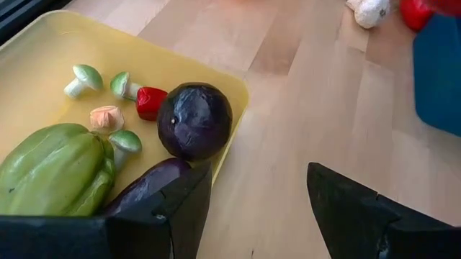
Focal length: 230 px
Prompt: If the translucent yellow tray seen at (x=65, y=39) stays put, which way does the round purple vegetable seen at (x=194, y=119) go to reach it, right or left?
Response: left

Prompt: Which vertical direction in the frame gets the translucent yellow tray seen at (x=65, y=39) over to the round purple vegetable?
Response: down

Prompt: If the gripper fingers can only open to 3 cm, is the round purple vegetable too wide to fit between them?
Response: yes

